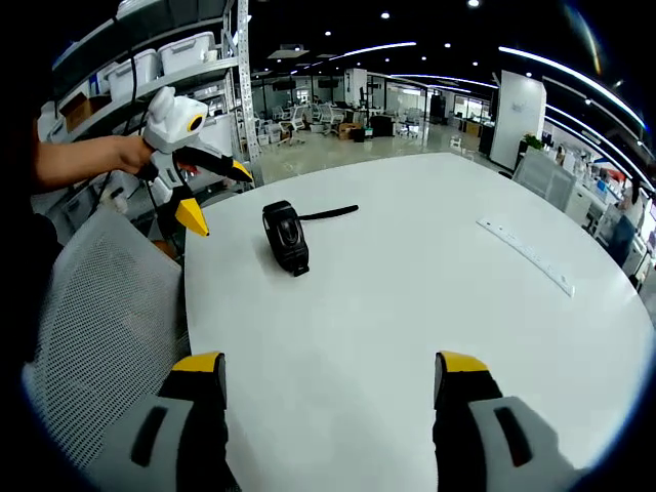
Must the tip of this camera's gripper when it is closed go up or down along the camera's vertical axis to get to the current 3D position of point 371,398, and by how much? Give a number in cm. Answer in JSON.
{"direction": "down", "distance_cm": 8.3}

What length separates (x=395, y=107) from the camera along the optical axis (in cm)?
472.9

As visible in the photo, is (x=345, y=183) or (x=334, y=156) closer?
(x=345, y=183)

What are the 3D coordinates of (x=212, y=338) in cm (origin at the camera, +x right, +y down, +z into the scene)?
(-15.1, 10.9, 23.0)

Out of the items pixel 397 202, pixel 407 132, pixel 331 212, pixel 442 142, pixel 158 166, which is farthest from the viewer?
pixel 407 132

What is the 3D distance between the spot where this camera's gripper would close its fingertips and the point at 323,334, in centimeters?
11.9

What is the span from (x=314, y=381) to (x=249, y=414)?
0.079 m

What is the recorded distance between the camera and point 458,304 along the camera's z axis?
0.258 m

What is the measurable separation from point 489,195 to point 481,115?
6255mm

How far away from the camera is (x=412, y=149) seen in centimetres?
374.8

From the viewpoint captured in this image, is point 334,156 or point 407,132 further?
point 407,132

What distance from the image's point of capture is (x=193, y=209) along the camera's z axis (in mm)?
204

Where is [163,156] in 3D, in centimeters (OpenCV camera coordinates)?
(-21.3, -12.2, 19.3)

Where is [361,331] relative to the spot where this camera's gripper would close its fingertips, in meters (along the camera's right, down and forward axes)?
(0.030, 0.030, 0.115)

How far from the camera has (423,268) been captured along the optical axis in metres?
0.315

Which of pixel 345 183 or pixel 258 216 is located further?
pixel 345 183

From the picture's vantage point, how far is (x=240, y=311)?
0.870ft

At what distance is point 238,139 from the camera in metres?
1.013

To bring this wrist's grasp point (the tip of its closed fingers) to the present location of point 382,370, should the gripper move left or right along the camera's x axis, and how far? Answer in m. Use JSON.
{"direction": "right", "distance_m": 0.050}

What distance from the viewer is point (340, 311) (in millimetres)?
264

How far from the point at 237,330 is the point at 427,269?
0.935 feet

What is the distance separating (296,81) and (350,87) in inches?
57.50

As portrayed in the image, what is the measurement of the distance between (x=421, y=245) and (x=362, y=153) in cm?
352.9

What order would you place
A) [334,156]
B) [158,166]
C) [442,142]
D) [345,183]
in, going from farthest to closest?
[442,142] > [334,156] > [345,183] > [158,166]

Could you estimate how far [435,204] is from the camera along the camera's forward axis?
474 mm

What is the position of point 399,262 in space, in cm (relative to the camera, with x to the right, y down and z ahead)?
(10.4, 1.6, 32.6)

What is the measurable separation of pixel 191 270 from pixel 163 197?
0.182m
